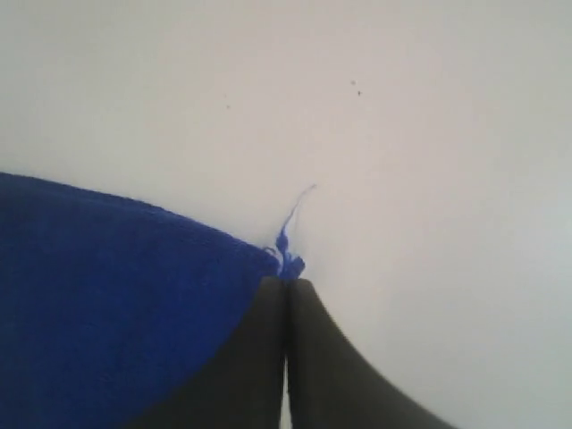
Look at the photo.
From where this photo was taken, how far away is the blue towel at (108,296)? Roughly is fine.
About 182 mm
